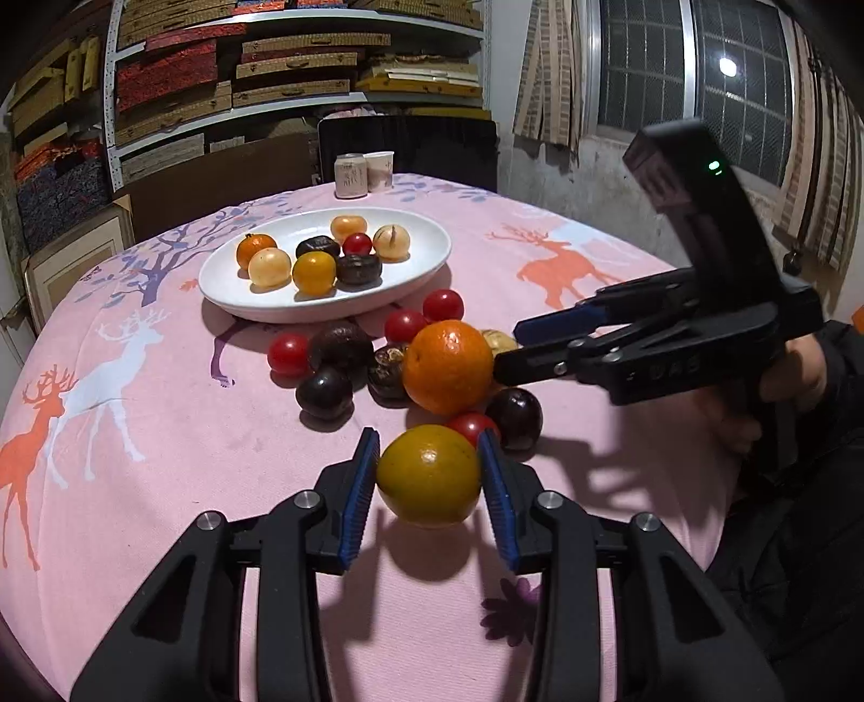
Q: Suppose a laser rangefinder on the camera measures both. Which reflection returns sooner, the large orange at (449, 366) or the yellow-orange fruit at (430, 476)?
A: the yellow-orange fruit
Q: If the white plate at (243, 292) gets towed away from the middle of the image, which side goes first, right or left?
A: left
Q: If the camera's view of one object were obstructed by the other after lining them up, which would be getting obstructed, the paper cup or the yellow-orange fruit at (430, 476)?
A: the paper cup
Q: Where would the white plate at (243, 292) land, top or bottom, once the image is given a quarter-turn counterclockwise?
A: bottom
